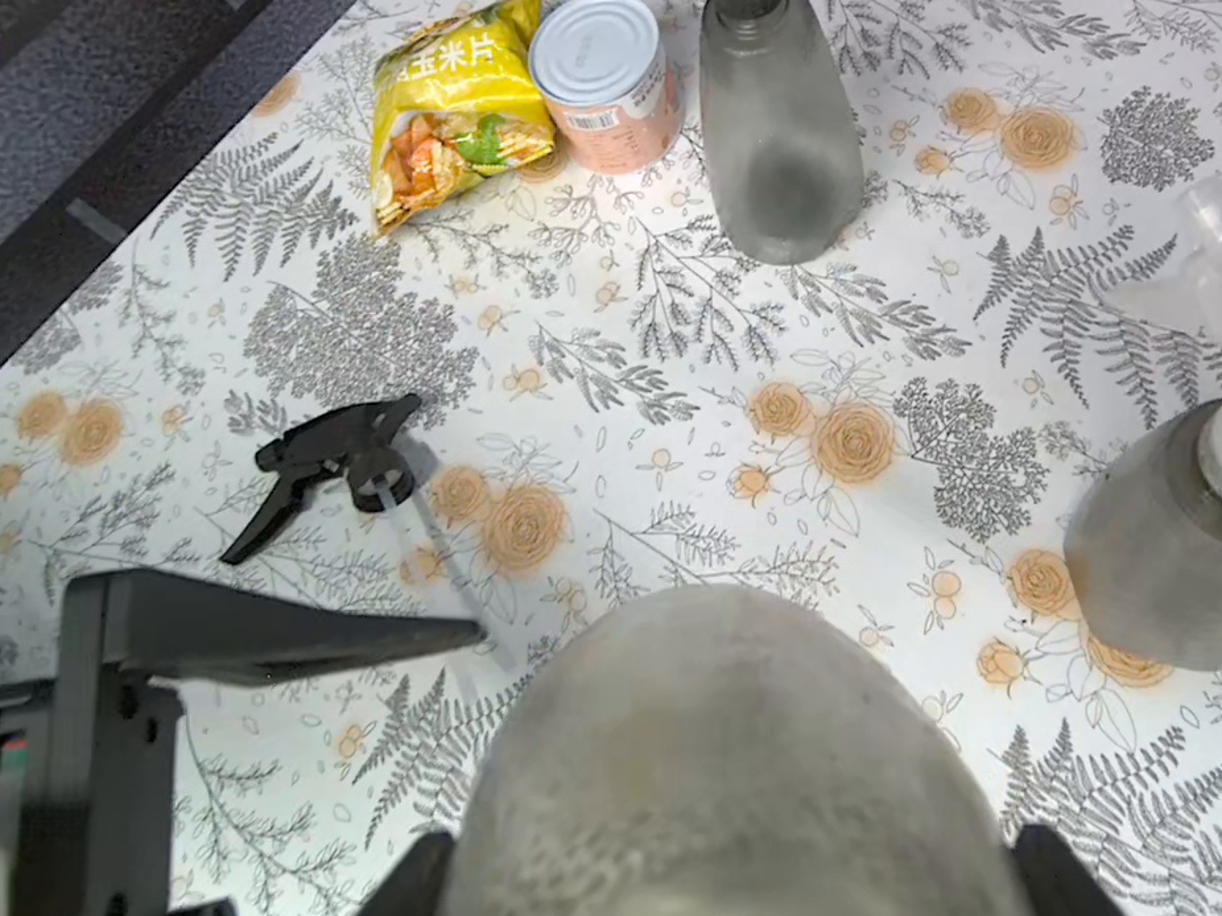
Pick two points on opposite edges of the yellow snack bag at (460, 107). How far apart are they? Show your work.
True size ~ 9.7 cm
Edges: (424, 30), (492, 175)
Size in pixels = sqrt((492 - 424)**2 + (175 - 30)**2) = 160 px
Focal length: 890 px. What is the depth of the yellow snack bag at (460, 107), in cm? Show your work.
Depth = focal length * true size / size in pixels = 890 * 9.7 / 160 = 54.0 cm
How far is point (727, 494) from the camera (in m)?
0.44
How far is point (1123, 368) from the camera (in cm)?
43.4
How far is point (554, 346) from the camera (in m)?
0.49
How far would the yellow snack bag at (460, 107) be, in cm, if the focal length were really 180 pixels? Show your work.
Depth = focal length * true size / size in pixels = 180 * 9.7 / 160 = 10.9 cm
